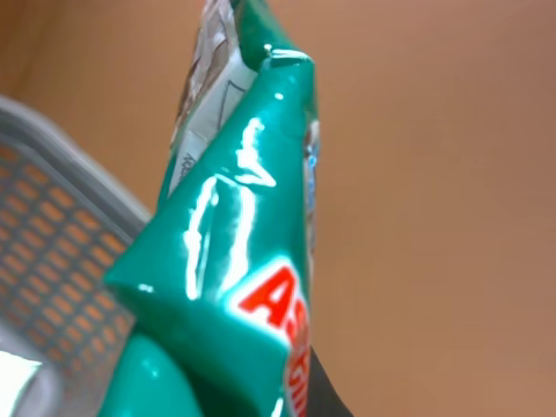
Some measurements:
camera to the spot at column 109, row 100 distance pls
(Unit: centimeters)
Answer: About 57.5 cm.
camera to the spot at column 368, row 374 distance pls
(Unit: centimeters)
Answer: About 70.6 cm.
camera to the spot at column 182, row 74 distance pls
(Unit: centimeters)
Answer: About 54.0 cm.
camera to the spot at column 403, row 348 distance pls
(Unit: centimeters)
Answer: About 66.6 cm.
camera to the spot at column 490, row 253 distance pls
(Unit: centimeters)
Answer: About 56.7 cm.
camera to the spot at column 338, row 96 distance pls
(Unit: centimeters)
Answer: About 52.3 cm.
